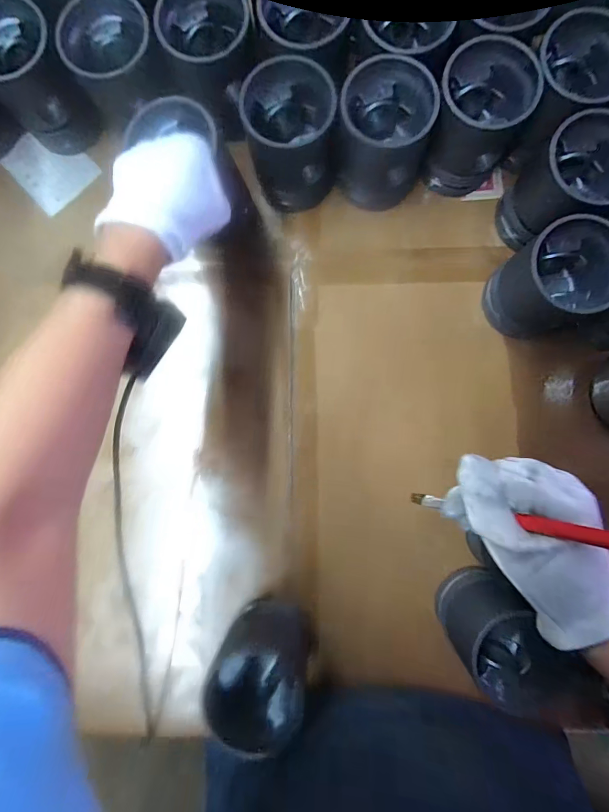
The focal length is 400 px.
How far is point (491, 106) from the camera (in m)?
0.375
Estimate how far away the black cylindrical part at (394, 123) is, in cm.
42.5
